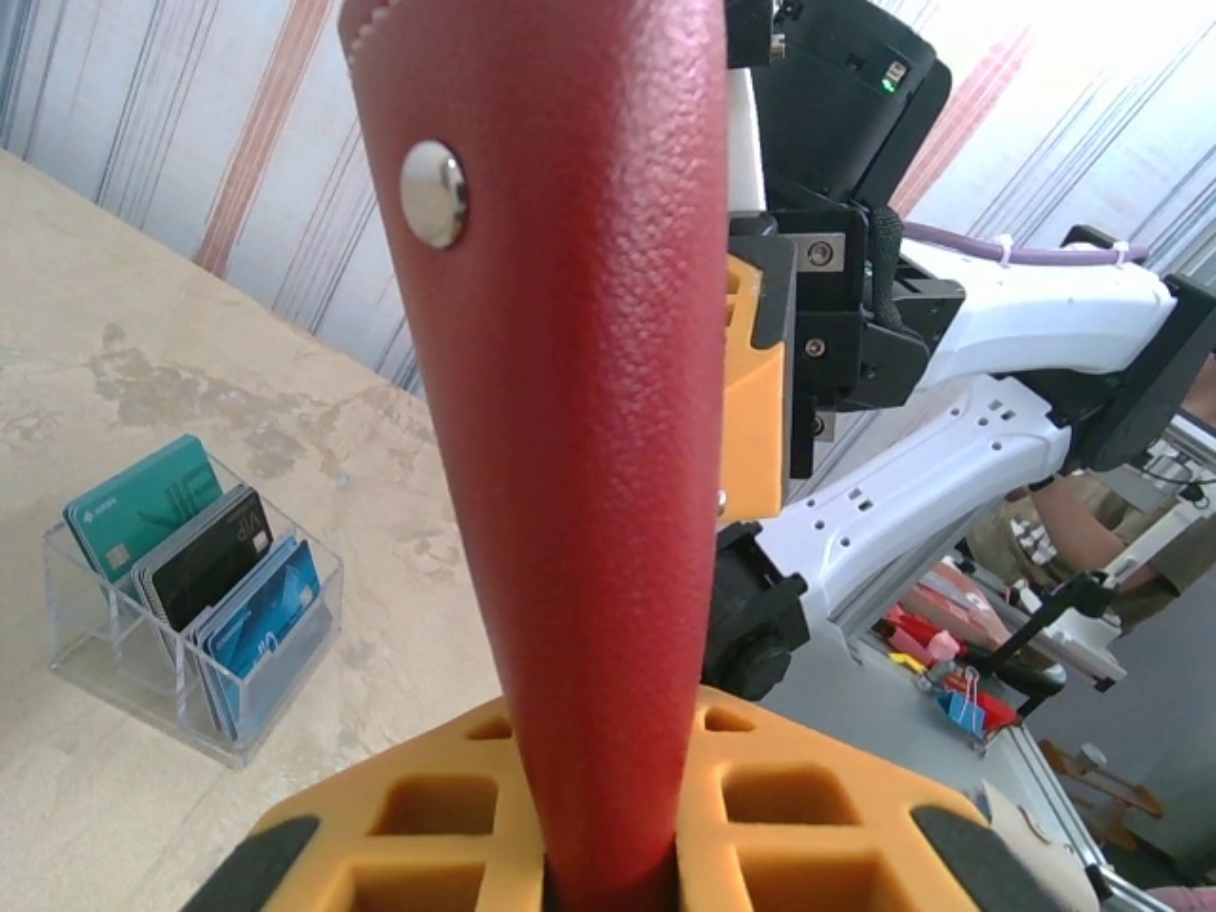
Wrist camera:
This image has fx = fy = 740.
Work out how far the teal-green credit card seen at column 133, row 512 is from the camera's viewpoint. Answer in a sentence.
As far as I can tell, the teal-green credit card seen at column 133, row 512 is 33.5 cm from the camera.
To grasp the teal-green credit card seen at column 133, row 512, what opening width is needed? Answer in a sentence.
The real width of the teal-green credit card seen at column 133, row 512 is roughly 3.7 cm.
